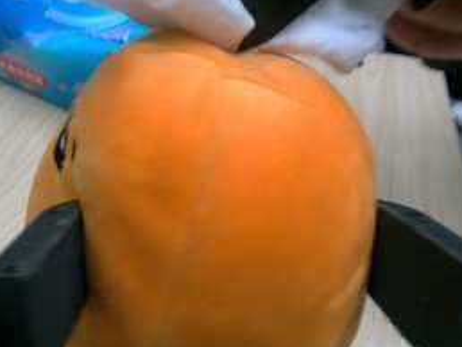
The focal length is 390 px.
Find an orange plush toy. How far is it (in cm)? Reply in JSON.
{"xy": [215, 172], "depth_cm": 7.1}
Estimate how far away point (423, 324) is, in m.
0.08
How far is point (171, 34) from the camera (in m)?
0.09
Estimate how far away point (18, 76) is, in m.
0.30
